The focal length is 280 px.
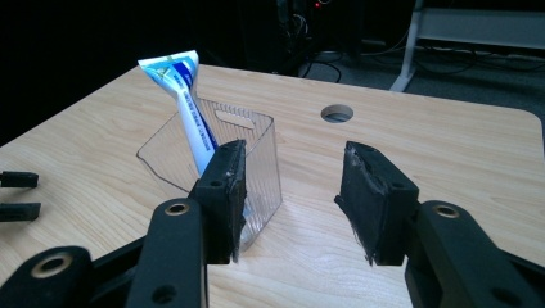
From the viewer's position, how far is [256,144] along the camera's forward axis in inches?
9.31

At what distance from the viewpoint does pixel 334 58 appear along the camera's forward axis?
1.929 metres

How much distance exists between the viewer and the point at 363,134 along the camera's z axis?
0.393 meters

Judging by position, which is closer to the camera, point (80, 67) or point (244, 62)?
point (80, 67)

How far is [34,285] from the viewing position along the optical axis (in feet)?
0.164

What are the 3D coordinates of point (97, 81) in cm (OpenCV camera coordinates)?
(-63.5, -26.3, 100.8)

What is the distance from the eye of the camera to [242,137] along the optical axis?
11.87 inches

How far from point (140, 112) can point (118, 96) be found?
111 millimetres

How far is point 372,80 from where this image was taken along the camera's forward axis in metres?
1.661

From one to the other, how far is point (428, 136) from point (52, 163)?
58.2cm

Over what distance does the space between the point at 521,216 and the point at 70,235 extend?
50.0 cm

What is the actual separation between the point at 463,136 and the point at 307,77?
152.0 centimetres

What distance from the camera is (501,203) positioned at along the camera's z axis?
28.3 cm

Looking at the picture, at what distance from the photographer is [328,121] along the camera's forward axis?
0.434m

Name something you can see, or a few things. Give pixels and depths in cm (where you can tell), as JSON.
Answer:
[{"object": "blue-and-white tube", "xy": [187, 102], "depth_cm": 25.8}, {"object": "clear plastic bin", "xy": [257, 154]}]

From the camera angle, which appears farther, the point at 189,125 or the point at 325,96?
the point at 325,96

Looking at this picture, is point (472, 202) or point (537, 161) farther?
point (537, 161)

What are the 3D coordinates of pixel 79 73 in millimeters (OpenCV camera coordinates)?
(-661, -275, 950)
